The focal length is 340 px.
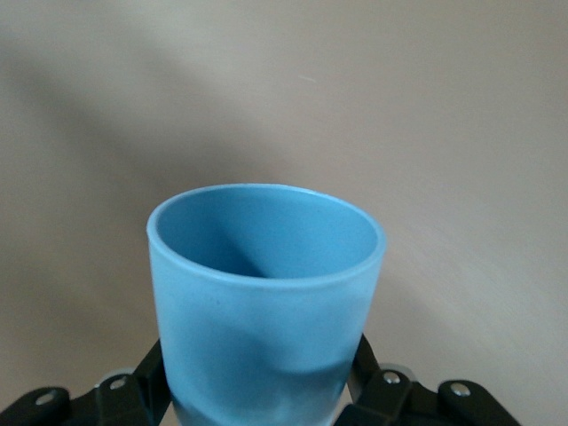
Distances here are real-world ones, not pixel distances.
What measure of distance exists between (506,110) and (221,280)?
281mm

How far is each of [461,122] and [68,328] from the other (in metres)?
0.399

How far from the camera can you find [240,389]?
10.1cm

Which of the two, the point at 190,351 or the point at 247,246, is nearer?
the point at 190,351

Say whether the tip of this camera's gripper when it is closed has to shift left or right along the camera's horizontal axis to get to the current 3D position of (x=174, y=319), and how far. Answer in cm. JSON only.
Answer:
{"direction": "left", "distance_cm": 2.2}

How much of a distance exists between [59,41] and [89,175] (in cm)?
13.2

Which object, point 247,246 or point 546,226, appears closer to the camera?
point 247,246

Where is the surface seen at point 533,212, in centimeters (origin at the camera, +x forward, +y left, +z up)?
(26.7, -19.5, 0.1)

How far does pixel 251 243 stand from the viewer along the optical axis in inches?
6.01

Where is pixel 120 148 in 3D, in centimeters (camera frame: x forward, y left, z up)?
(31.6, 15.3, 6.1)

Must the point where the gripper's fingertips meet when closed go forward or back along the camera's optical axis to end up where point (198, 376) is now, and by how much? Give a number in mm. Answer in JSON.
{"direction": "back", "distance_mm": 61}

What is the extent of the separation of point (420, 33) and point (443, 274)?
0.646 ft

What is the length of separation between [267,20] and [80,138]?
205 millimetres

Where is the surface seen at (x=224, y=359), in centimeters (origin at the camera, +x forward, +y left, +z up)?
(9.6, 1.7, -4.1)

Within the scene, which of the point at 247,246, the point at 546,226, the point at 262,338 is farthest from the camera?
the point at 546,226

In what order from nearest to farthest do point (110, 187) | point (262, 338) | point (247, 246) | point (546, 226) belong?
point (262, 338) → point (247, 246) → point (546, 226) → point (110, 187)

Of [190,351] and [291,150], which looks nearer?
[190,351]

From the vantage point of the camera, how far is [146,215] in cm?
31.2

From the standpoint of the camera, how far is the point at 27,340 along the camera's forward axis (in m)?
0.335

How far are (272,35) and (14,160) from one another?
27.8cm

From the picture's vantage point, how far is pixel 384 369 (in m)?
0.116

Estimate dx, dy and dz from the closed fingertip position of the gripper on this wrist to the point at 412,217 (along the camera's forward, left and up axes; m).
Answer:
(0.117, -0.114, 0.057)

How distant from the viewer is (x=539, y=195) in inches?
10.49

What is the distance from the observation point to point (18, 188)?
0.334 metres

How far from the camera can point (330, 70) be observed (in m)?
0.287

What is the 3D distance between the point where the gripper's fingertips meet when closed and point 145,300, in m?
0.193

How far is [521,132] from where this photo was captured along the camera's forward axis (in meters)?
0.267
